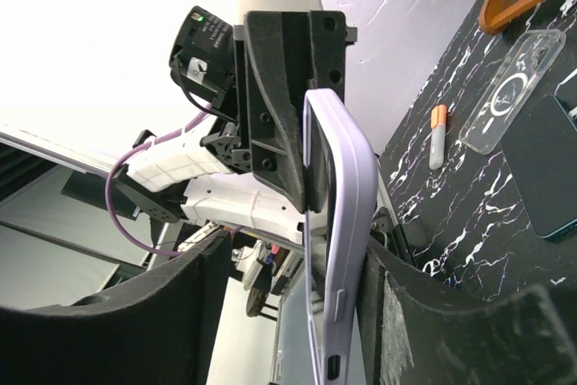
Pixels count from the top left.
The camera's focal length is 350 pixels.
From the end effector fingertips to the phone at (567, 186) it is 10.7 in.
